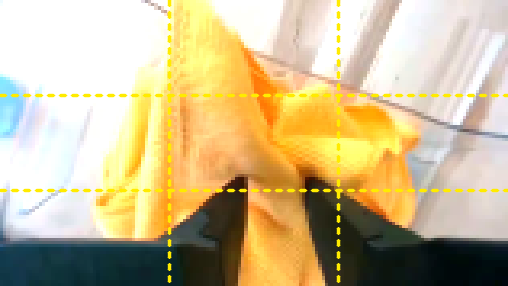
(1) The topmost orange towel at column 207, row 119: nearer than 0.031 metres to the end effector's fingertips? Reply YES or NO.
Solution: NO.
